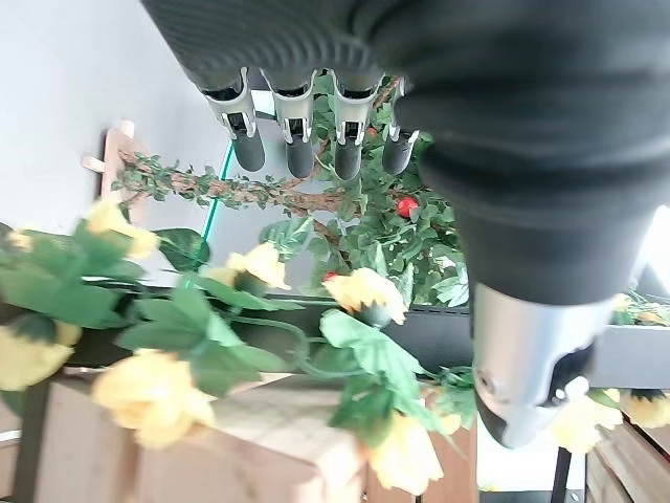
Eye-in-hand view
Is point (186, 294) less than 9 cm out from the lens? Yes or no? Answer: No.
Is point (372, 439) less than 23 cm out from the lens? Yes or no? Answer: Yes.
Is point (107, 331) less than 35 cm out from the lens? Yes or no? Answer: Yes.
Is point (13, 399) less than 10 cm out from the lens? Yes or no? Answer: No.
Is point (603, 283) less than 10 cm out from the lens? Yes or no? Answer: Yes.
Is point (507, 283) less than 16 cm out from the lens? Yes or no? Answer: Yes.
